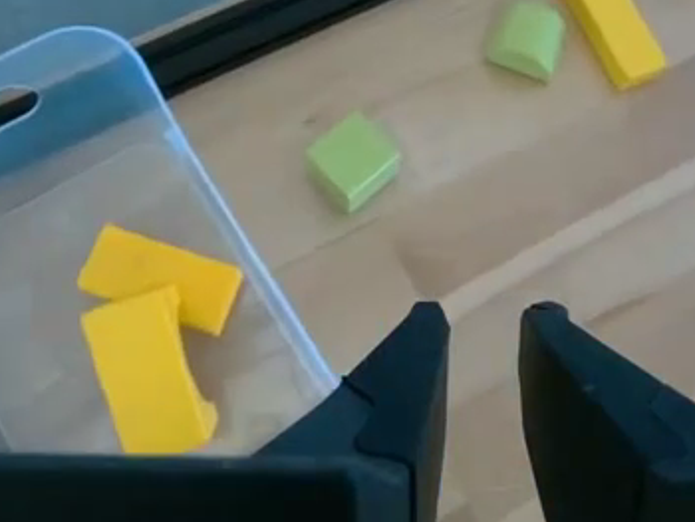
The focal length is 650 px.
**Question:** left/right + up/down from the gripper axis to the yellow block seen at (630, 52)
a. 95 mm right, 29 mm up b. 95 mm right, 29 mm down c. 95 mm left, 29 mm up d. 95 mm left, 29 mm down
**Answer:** a

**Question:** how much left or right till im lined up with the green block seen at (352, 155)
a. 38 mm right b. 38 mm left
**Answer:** b

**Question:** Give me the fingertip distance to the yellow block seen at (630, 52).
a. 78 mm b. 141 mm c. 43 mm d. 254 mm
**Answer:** d

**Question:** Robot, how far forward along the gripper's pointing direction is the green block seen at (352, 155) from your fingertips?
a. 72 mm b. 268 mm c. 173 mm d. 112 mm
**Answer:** c

